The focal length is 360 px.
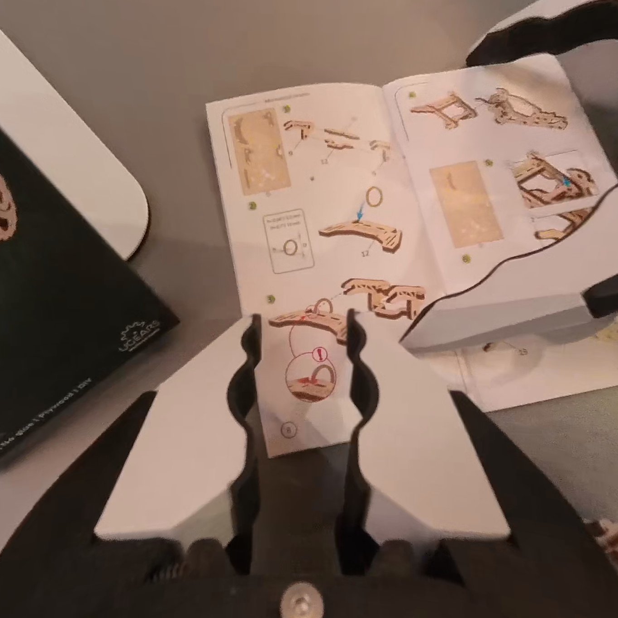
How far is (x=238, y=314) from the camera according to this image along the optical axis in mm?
156

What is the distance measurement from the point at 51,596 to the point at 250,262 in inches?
5.16

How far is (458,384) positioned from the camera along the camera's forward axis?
0.473 feet

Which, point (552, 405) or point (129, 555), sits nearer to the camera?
point (129, 555)

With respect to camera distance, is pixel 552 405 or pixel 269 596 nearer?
pixel 269 596

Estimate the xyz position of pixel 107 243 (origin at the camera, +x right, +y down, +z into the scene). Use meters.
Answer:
(-0.057, -0.017, 0.105)

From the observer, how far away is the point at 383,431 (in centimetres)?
7.8

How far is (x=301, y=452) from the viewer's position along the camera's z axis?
137 mm

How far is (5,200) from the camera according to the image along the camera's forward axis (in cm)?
8.2

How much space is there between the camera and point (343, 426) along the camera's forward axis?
140 millimetres

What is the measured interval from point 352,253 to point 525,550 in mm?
128

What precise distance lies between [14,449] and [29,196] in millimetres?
106

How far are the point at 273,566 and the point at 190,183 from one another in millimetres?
165

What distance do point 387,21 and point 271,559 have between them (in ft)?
0.86

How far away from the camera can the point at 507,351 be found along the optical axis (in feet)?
0.49

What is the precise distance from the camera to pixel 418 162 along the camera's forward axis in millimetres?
180

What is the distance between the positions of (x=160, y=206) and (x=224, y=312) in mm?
60

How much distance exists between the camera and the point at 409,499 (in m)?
0.06

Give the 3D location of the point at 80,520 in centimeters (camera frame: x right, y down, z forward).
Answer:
(-4.0, 3.7, 5.9)

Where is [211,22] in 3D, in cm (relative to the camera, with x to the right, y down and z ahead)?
(-5.1, -14.6, 20.9)
